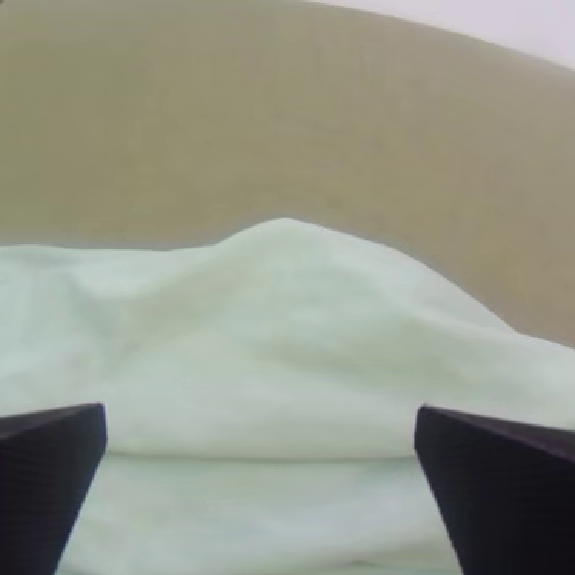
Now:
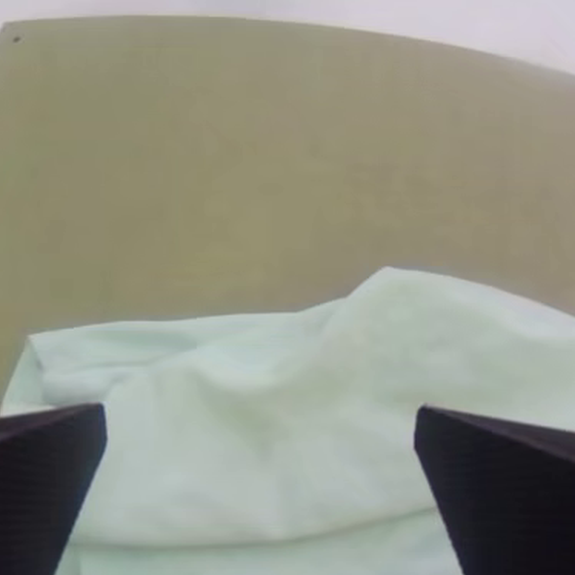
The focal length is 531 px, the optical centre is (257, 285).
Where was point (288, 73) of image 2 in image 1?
[262, 43]
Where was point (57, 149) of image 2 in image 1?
[32, 105]
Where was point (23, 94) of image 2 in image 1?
[4, 52]
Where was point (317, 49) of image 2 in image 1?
[292, 23]
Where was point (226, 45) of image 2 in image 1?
[204, 14]
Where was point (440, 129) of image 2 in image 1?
[408, 104]
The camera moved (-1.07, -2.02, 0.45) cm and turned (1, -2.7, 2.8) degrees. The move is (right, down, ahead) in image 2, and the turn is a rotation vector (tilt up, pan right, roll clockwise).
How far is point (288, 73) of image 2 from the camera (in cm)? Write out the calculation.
Match in image 1: (262, 43)
Lens distortion: too large to triangulate
Depth by eye ~ 38.1 cm
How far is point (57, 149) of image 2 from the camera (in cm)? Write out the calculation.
Match in image 1: (32, 105)
Lens distortion: too large to triangulate
Depth by eye ~ 35.0 cm
